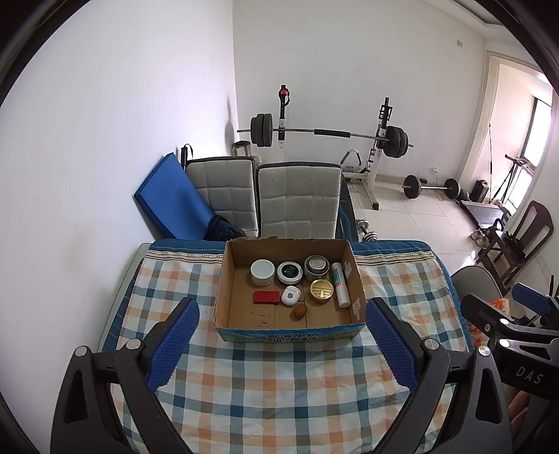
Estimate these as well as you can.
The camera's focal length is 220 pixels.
how much farther the black-topped tin at 289,272 is than the small brown ball at 299,311 - 3.3 inches
distance camera to the blue mat at 168,198 - 32.8 inches
the white earbud case at 290,295 camera depth - 21.9 inches
camera depth of the checked tablecloth at 280,384 - 15.7 inches
point 246,287 camera depth - 23.1 inches
Euclidean point 435,170–the white-lidded jar at 263,272 - 114.7 inches
point-to-point distance the open cardboard box at 224,279–the perforated metal tin at 316,265 - 9.8 inches
